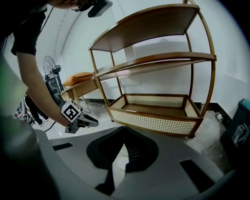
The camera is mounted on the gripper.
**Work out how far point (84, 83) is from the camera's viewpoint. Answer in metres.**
0.577 m

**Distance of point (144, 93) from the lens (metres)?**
0.609 m

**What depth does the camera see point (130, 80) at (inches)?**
23.6 in

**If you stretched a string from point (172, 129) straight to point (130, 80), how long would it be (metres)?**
0.544 m

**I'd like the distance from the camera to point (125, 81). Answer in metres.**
0.627 m

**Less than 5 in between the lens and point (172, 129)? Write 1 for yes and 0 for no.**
0

